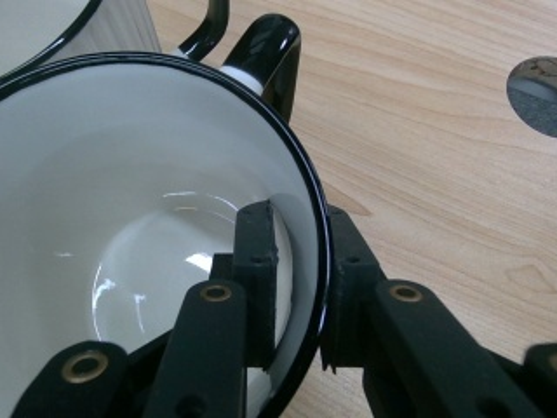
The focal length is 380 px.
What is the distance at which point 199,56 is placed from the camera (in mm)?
173

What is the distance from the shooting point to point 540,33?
21.3 cm

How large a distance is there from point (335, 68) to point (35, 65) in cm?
15.2

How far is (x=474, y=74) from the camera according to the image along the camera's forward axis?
203mm

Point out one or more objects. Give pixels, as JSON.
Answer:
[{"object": "white enamel mug", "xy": [61, 242]}]

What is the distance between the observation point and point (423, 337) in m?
0.059

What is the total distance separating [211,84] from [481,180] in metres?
0.156

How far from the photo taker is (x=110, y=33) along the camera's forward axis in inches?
3.67

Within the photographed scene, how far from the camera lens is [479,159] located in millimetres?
187

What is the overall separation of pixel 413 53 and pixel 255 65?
0.454ft

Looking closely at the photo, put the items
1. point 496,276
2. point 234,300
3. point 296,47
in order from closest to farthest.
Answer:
point 234,300
point 296,47
point 496,276

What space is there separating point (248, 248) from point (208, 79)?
1.35 inches

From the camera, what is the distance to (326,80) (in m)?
0.197

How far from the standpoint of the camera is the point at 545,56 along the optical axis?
0.685 ft

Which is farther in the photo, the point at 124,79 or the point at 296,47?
the point at 296,47

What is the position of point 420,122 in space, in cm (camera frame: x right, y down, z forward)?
(7.0, -4.3, 19.2)

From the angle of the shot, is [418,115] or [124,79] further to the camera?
[418,115]

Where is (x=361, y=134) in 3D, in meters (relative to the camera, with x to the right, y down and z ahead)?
(0.040, -0.036, 0.188)
